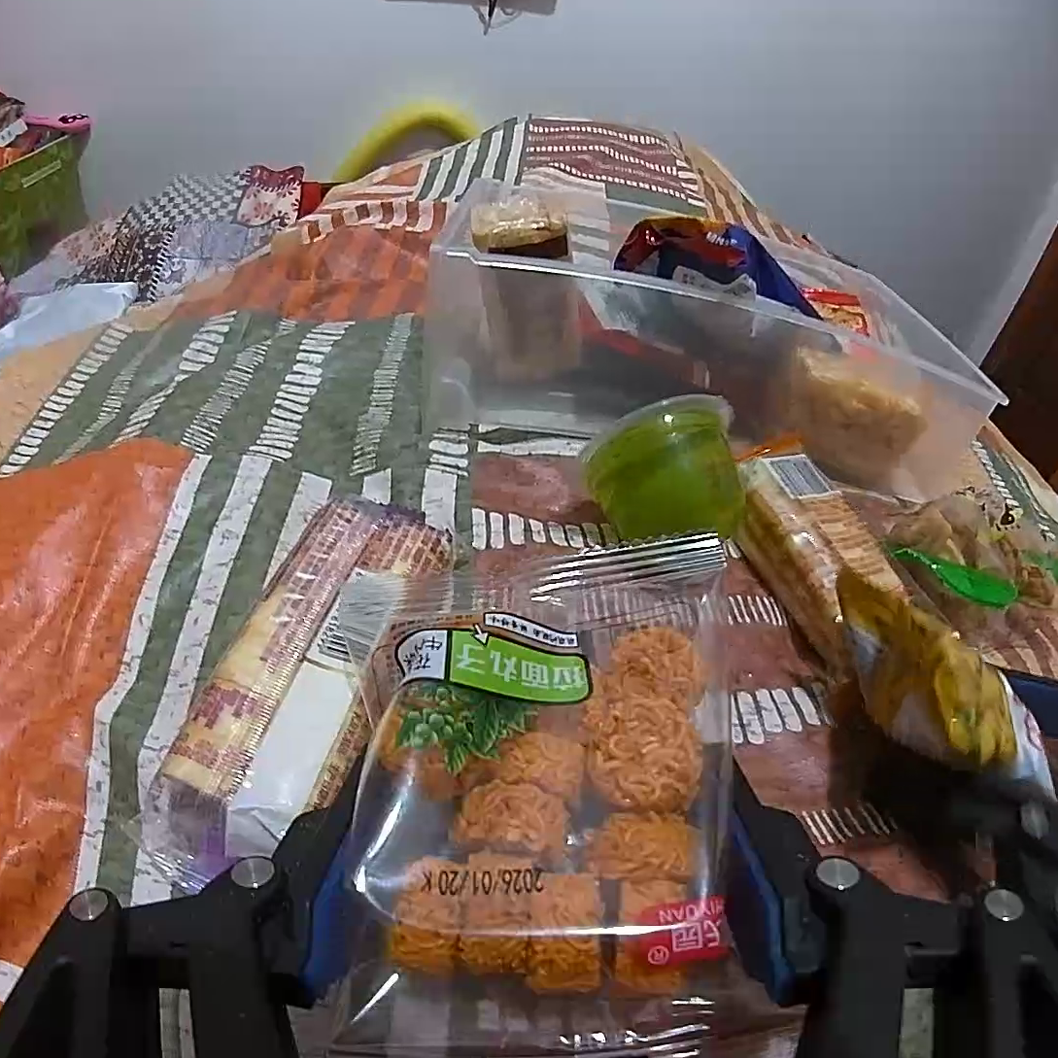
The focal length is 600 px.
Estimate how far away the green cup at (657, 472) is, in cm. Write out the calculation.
Physical span ≈ 4.6 cm
Edges: (586, 483), (734, 461)
Apparent span = √((734 - 586)² + (483 - 461)²) = 150 px
Depth = focal length × physical span / apparent span = 600 × 4.6 / 150 = 18.4 cm
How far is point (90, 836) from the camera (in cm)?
11.1
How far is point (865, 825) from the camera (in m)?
0.137
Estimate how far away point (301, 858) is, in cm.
8.0
